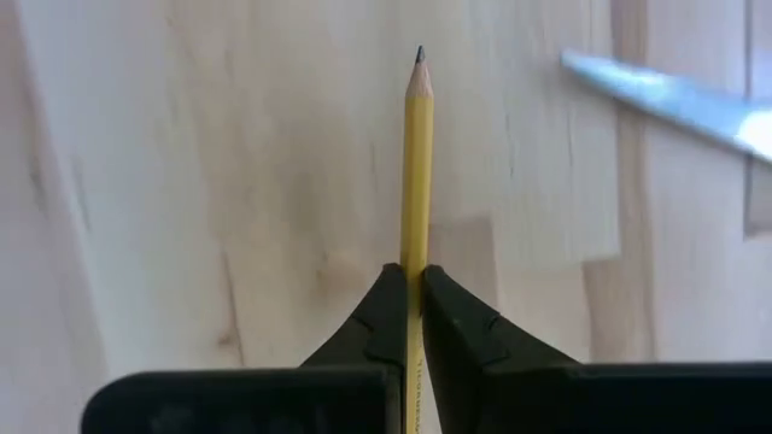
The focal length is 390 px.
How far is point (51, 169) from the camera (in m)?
0.120
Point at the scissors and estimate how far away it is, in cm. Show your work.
Location: (730, 119)
Edges: (662, 118), (679, 77)
Apparent span = √((679 − 662)² + (118 − 77)²) = 44 px
Physical span ≈ 1.4 cm
Depth = focal length × physical span ÷ apparent span = 390 × 1.4 ÷ 44 = 12.4 cm
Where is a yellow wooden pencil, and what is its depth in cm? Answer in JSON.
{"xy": [419, 95], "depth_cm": 9.4}
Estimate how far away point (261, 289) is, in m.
0.129
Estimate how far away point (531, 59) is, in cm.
12.1
